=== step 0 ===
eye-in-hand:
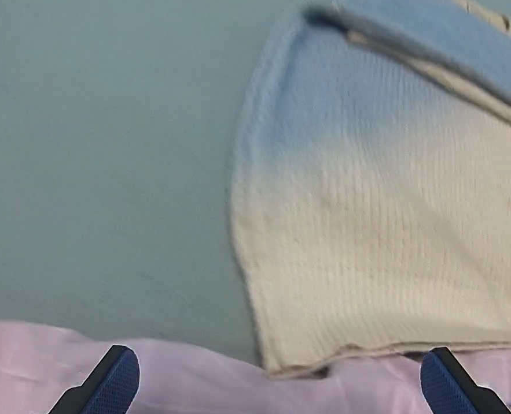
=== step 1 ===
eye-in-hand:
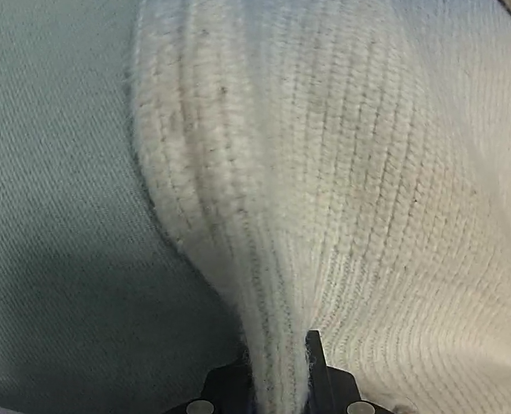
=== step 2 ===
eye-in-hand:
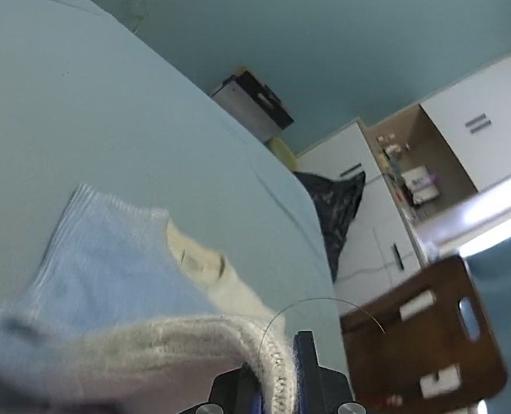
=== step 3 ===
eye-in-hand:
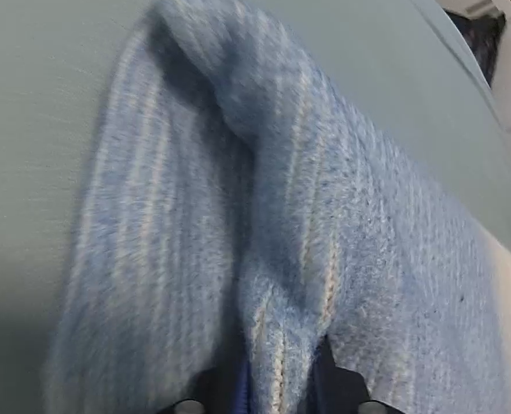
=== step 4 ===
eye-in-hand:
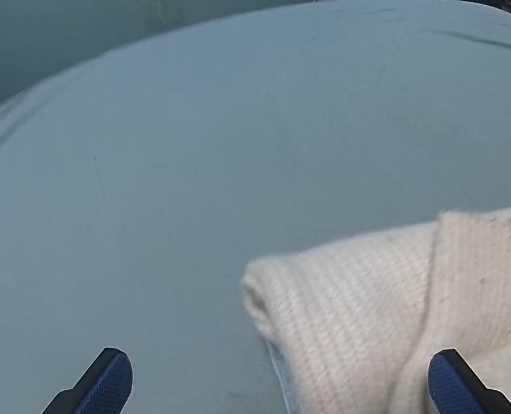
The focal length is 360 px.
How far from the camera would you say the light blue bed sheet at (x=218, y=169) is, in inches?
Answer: 15.2
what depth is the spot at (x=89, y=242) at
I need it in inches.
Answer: 14.4
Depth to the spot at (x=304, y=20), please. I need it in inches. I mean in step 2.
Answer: 64.8
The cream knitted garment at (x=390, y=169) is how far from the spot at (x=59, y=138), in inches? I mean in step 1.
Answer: 5.1
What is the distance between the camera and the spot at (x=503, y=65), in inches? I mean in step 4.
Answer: 19.3
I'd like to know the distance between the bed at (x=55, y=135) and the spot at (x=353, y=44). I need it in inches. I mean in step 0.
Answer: 12.3
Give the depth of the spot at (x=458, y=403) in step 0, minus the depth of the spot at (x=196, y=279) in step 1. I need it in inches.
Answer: -1.9
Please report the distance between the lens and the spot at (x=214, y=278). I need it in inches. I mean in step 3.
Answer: 5.3
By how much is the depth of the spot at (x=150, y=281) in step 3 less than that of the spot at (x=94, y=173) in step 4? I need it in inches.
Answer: 11.8
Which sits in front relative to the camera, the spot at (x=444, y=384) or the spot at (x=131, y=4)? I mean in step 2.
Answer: spot at (x=444, y=384)
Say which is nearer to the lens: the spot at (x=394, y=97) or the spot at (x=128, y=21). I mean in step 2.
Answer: spot at (x=128, y=21)
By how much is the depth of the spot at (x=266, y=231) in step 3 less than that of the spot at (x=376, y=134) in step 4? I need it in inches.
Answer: 10.6
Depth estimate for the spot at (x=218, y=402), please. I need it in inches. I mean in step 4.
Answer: 9.7
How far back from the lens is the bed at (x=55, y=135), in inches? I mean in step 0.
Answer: 10.9
